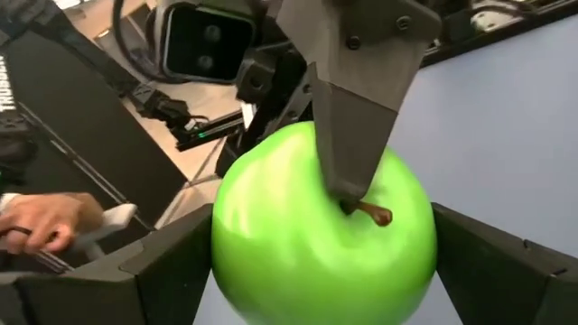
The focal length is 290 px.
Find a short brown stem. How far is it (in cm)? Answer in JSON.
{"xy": [374, 214], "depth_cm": 8.0}
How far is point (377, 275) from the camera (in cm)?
7.6
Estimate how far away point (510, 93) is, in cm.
33.8
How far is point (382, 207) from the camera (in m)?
0.085
